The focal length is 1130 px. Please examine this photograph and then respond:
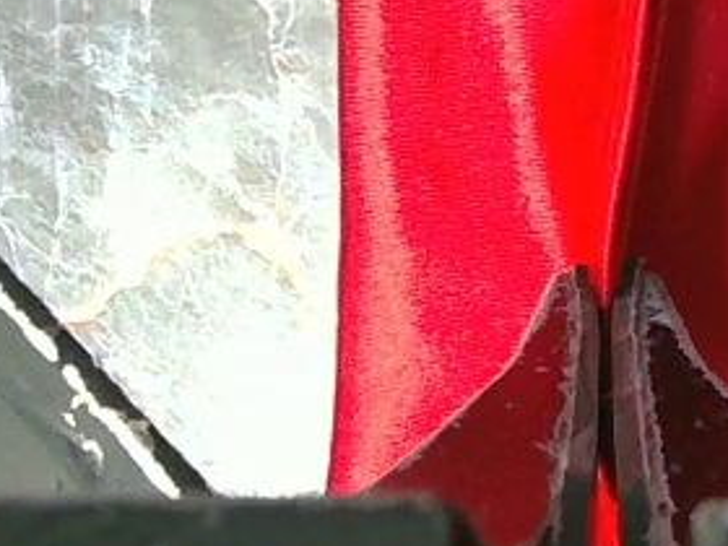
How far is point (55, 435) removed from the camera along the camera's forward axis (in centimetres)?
25.3

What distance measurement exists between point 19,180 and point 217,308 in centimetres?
6.3

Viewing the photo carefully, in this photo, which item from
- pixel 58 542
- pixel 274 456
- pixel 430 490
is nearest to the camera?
pixel 58 542

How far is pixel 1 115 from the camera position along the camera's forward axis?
0.253 m

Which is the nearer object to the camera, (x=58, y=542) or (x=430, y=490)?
(x=58, y=542)

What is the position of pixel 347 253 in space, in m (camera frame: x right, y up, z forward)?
(-0.002, 0.003, 0.176)

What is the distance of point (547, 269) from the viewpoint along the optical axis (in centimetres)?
15.3

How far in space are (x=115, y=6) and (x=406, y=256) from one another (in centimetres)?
9.1

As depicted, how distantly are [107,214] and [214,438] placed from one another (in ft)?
0.159

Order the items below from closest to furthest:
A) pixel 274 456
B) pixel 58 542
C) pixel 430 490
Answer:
pixel 58 542
pixel 430 490
pixel 274 456

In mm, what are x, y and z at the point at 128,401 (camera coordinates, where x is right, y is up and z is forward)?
(-43, -24, 236)

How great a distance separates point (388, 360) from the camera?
0.172 metres

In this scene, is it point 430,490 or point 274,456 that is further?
point 274,456

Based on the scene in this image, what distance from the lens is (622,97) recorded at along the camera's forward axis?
13.9 centimetres

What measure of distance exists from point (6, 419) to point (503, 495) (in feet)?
0.663

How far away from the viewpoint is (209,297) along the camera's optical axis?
215 millimetres

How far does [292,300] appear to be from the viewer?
201 mm

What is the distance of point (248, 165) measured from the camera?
20.4cm

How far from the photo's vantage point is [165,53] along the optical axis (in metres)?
0.215

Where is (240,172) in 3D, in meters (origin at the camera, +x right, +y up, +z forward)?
(-0.020, 0.018, 0.205)

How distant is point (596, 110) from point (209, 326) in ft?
0.316

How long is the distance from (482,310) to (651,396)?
0.204ft
